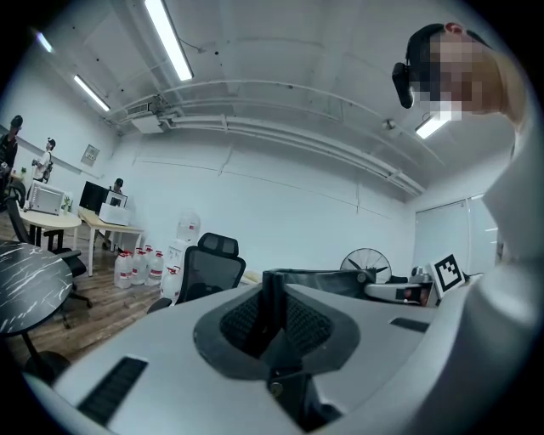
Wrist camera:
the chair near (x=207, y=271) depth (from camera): 100.0 cm
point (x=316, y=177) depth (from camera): 218.3 cm
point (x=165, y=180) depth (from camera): 211.8 cm
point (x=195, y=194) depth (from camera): 207.6 cm
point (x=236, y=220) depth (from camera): 201.1 cm
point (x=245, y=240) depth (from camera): 196.2 cm
